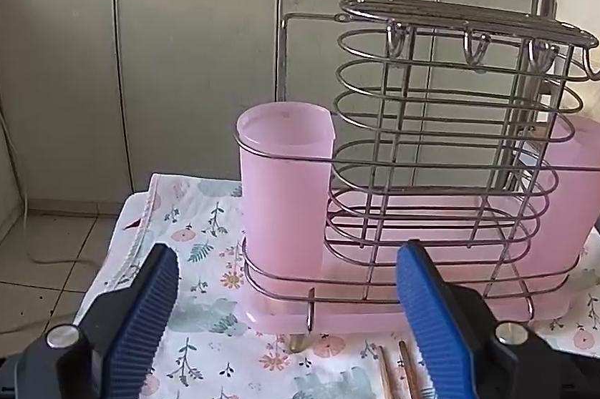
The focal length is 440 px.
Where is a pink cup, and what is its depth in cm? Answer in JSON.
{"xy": [283, 192], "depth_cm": 26.1}
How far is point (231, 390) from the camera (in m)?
0.27
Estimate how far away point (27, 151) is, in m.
1.12
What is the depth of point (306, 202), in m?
0.27
